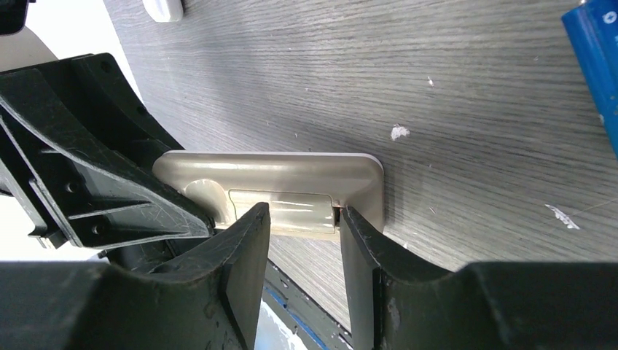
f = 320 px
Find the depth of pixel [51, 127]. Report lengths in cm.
15.3 centimeters.
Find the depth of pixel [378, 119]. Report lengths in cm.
14.2 centimeters.
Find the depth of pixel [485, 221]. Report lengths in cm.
12.0 centimeters.
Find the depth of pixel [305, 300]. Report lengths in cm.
31.7 centimeters.
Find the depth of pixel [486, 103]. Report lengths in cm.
10.2 centimeters.
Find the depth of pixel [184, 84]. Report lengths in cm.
35.1 centimeters.
